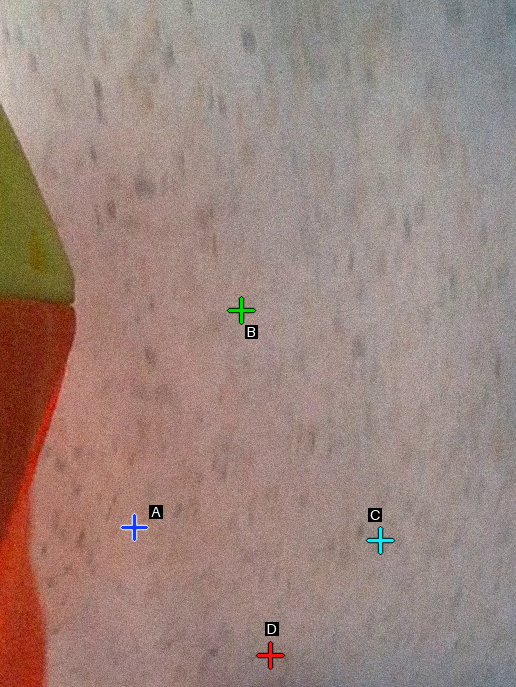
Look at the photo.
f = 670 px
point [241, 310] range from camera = 15.9 cm.
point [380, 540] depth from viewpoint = 19.0 cm.
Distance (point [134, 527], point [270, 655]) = 6.5 cm.
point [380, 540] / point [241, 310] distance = 8.1 cm.
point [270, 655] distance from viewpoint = 21.9 cm.
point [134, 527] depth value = 19.7 cm.
